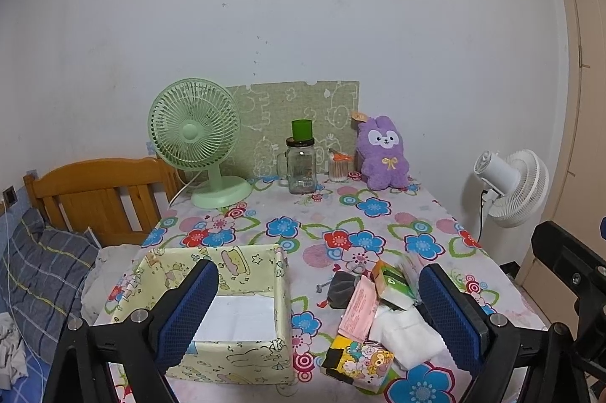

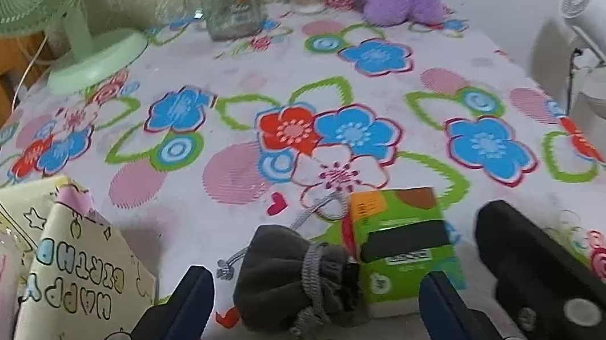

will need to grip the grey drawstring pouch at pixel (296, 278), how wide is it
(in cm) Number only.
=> 6.3
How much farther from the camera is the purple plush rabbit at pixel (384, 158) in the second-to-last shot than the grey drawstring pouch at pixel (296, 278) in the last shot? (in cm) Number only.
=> 51.5
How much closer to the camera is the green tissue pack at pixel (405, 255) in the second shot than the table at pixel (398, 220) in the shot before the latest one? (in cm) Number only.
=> 37.3
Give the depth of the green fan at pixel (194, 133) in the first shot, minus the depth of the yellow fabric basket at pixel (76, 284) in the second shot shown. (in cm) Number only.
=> 38.0
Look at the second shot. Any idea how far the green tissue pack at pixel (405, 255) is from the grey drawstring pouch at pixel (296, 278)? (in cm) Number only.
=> 5.7
